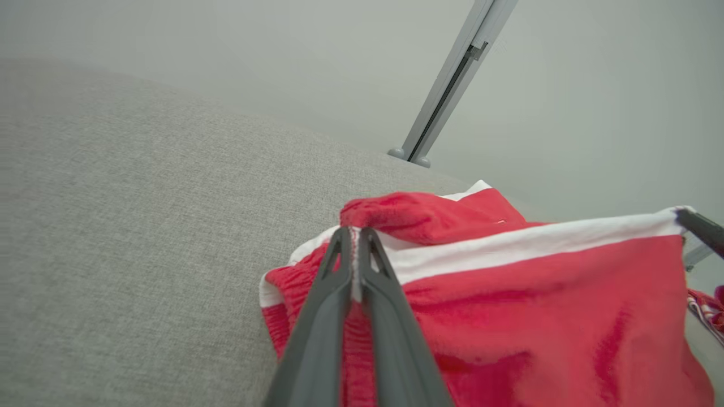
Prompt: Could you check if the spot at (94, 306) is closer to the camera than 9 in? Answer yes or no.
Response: Yes.

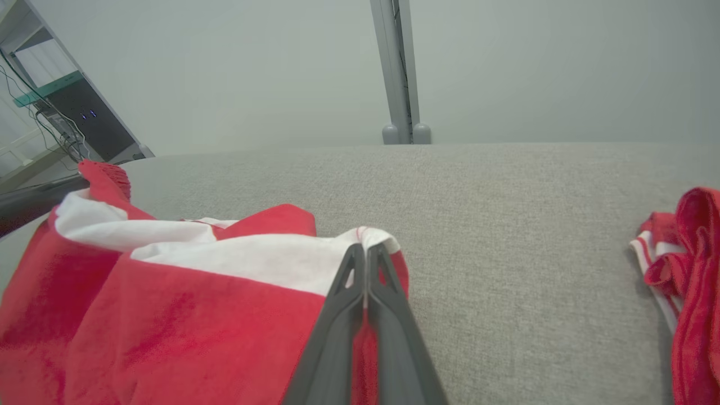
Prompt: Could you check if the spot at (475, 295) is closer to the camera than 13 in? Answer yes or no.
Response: Yes.

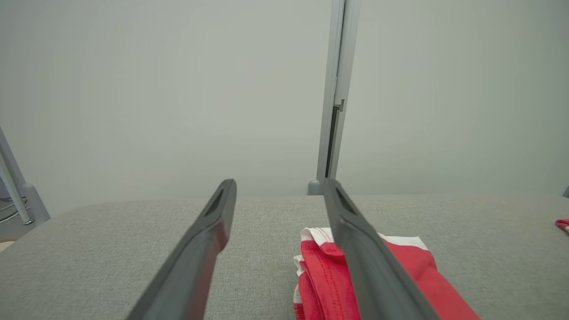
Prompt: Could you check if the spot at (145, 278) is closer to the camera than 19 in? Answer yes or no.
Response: Yes.

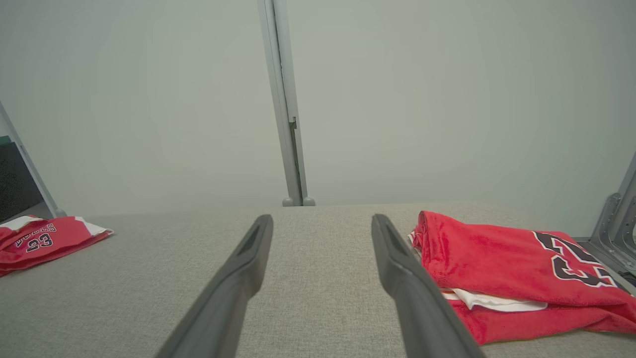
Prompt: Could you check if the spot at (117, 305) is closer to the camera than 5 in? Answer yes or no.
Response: No.

